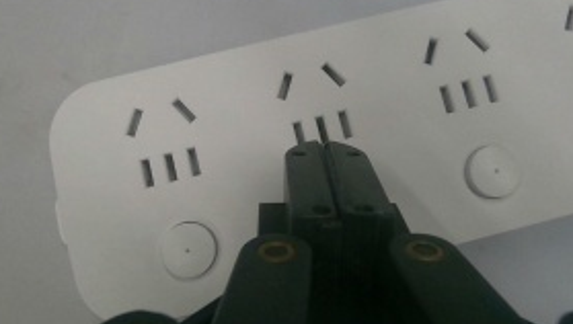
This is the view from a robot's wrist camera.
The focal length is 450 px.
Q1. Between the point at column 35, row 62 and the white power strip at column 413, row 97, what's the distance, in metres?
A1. 0.125 m

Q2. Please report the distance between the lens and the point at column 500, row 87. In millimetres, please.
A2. 123 mm

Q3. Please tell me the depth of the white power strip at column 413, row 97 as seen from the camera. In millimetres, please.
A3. 122 mm

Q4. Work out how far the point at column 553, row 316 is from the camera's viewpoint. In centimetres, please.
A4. 15.0 cm

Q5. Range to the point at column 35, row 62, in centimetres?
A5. 14.9 cm

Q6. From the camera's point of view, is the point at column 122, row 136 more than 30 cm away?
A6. No

